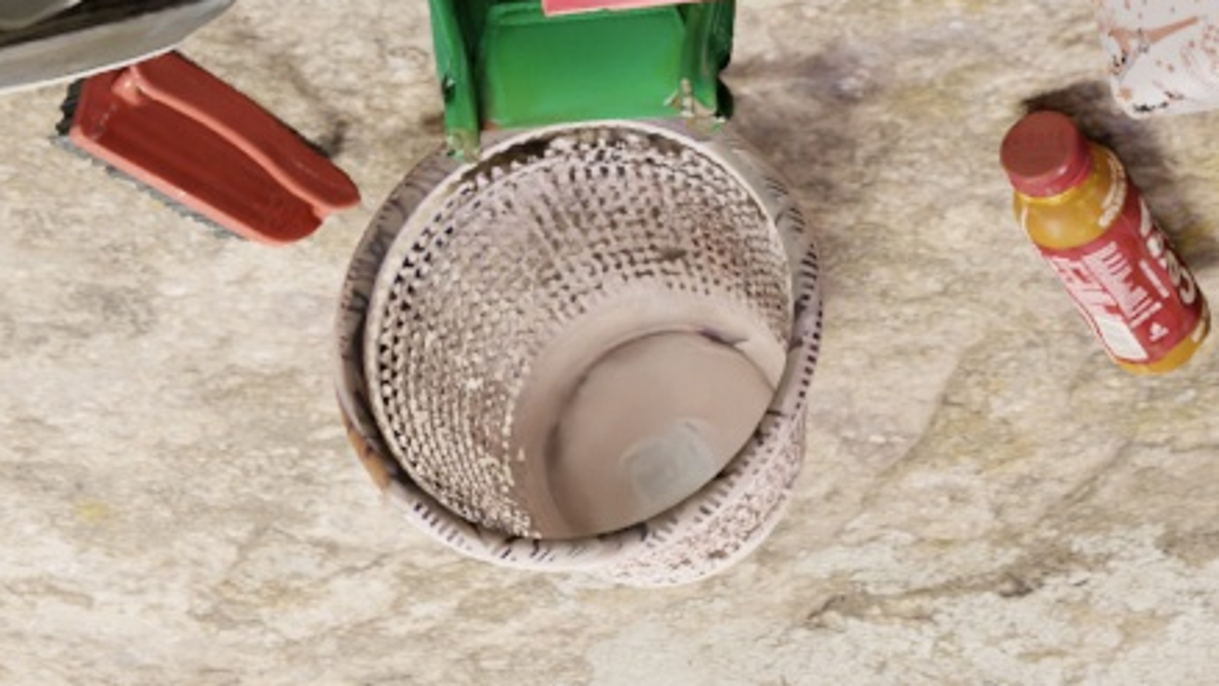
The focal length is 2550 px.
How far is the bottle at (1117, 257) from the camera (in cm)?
123.5
